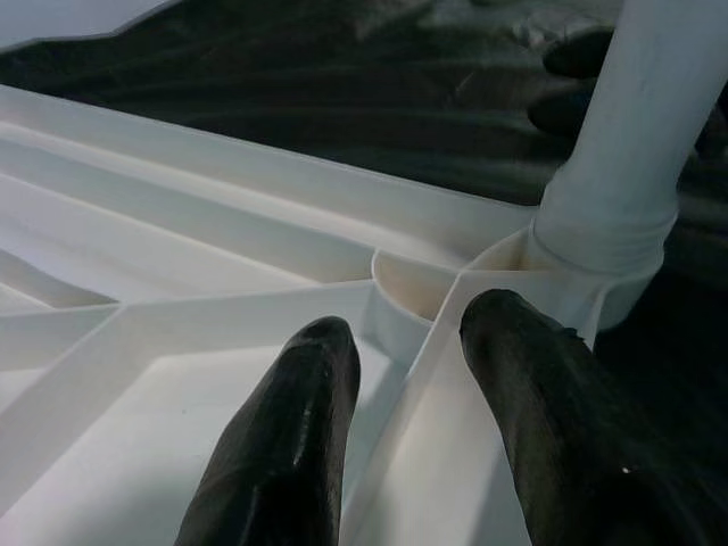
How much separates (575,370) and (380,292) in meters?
0.102

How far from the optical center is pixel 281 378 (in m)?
0.071

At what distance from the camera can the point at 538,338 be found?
0.250 ft

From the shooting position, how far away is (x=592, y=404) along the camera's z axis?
0.061m

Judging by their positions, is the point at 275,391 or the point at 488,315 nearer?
the point at 275,391

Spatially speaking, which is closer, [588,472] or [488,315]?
[588,472]

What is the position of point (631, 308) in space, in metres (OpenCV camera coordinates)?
(0.101, 0.015, 0.176)

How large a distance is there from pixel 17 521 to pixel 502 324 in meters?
0.153

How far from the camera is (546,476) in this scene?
0.208ft

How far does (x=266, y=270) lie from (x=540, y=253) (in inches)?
4.71

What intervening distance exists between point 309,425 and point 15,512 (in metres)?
0.133

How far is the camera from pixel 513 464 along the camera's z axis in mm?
74

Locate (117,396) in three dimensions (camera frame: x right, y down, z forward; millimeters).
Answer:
(-91, 45, 165)

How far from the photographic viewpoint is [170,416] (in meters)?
0.159

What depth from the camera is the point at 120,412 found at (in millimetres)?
161

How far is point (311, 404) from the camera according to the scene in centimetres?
6.8

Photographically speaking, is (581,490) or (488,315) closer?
(581,490)

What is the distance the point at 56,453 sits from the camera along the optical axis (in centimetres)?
14.9

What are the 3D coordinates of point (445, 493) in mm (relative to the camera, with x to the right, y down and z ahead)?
(20, 58, 120)
